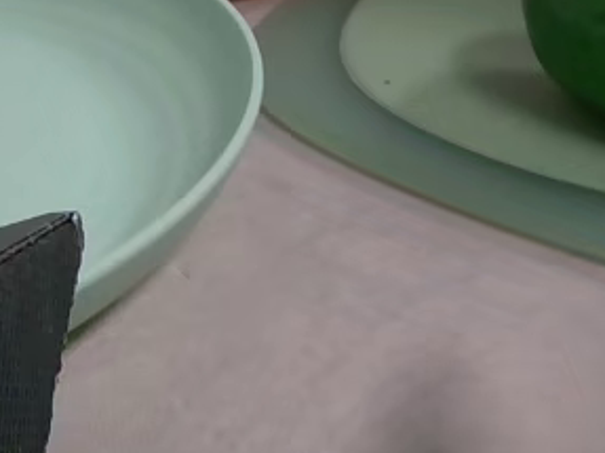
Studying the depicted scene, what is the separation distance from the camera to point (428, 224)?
171 millimetres

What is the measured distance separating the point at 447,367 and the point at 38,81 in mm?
124

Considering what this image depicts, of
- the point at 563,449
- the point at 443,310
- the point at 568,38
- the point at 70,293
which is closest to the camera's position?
the point at 70,293

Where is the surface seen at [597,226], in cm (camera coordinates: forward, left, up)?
(17.0, -6.0, 0.0)

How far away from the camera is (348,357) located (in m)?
0.142

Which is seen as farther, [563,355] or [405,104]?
[405,104]

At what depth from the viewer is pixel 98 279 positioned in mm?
120

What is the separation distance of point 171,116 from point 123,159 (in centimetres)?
1.7

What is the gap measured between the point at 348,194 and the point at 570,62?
0.058 metres

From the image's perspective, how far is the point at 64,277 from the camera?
0.096 meters

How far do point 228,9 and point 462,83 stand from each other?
0.064 meters

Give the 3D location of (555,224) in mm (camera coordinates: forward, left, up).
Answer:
(170, -51, 1)

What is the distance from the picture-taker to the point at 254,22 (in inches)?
9.58

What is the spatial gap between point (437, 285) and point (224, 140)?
51 millimetres

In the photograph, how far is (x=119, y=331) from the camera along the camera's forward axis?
0.143 meters

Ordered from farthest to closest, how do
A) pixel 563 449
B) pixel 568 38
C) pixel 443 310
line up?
pixel 568 38, pixel 443 310, pixel 563 449

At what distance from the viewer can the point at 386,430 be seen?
13.0 cm

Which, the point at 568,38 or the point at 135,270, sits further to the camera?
the point at 568,38

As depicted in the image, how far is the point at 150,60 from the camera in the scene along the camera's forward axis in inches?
8.07

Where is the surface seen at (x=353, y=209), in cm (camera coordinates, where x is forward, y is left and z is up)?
(17.5, -1.1, 0.4)

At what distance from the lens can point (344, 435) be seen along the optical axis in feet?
0.424

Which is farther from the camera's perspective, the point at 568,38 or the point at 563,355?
the point at 568,38
